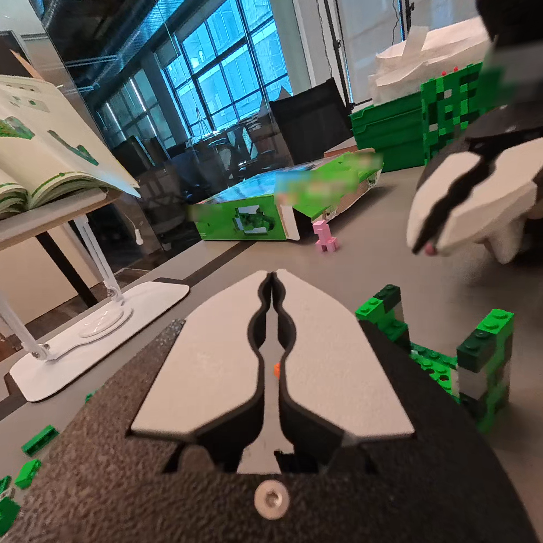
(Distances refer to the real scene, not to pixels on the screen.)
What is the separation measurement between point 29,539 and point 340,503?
0.167ft

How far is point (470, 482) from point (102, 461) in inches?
2.78

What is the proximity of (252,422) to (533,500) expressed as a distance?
133 millimetres

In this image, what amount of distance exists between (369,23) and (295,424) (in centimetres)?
480.8

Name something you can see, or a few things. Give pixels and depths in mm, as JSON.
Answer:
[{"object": "green Lego build", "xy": [481, 361], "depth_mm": 121}]

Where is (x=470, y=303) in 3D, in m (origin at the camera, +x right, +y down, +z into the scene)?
(0.152, 0.026, 0.227)

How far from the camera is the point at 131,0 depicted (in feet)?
13.604

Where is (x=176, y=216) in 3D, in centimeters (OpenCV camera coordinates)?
(-110.2, -59.8, 347.1)

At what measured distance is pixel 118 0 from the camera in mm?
4103

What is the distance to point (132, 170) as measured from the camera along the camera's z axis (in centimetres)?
409.8

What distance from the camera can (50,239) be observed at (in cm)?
130.2

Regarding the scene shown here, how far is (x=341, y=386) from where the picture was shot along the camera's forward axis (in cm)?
7.2

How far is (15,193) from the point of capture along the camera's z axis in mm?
290

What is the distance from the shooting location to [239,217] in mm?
532

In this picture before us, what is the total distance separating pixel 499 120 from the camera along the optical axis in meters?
0.219
